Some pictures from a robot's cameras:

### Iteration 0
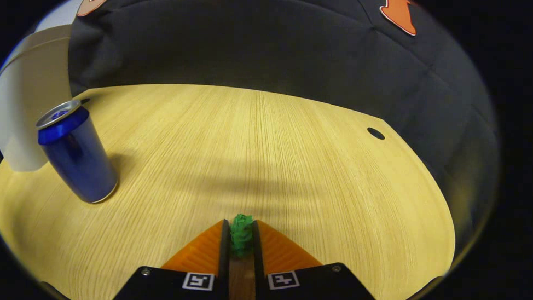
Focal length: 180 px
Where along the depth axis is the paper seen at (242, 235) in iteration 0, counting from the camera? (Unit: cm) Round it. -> Looks like 12 cm.
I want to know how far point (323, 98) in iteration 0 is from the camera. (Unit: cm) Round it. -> Somewhere near 44 cm.

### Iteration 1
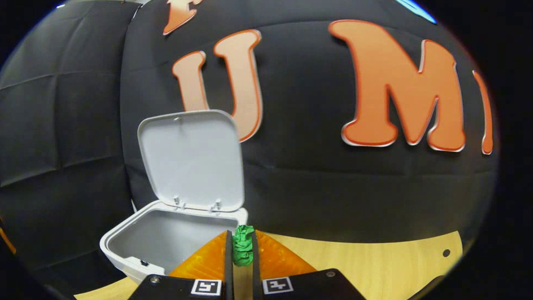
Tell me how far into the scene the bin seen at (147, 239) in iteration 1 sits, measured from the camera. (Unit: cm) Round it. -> I'd say 23 cm.
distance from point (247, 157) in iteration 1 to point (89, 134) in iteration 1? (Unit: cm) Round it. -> I'd say 60 cm.
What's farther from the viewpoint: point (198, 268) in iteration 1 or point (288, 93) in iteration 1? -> I think point (288, 93) in iteration 1.
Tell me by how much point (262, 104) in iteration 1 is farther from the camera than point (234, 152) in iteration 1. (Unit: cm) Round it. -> About 13 cm.
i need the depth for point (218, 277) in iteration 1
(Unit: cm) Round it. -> Approximately 7 cm.
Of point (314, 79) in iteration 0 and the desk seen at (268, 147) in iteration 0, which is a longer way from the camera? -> I think point (314, 79) in iteration 0.
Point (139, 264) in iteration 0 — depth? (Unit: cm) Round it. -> It's 9 cm away.
